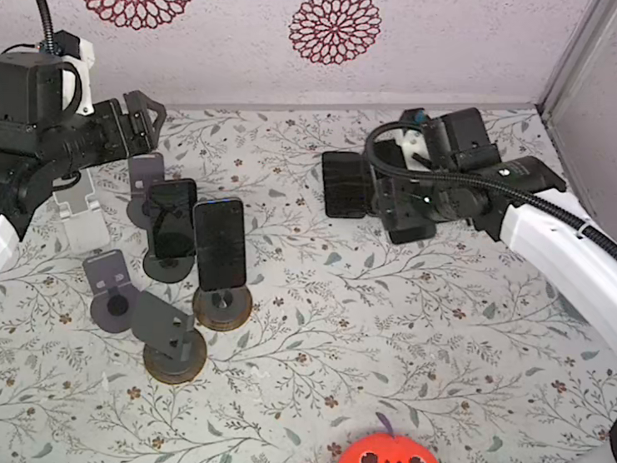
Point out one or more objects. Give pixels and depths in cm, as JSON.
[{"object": "black smartphone", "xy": [344, 193], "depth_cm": 110.2}, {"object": "rear phone on stand", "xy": [172, 205], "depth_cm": 106.9}, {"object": "middle phone on stand", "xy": [222, 223], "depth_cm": 86.8}]
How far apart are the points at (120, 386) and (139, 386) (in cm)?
2.7
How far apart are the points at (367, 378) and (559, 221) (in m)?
0.443
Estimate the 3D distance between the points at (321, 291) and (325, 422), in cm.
20.3
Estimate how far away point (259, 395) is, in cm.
87.9
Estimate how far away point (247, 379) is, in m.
0.893
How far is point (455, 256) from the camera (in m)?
1.029
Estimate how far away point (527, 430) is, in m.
0.850
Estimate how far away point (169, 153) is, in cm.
117.1
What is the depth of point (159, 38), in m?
1.163
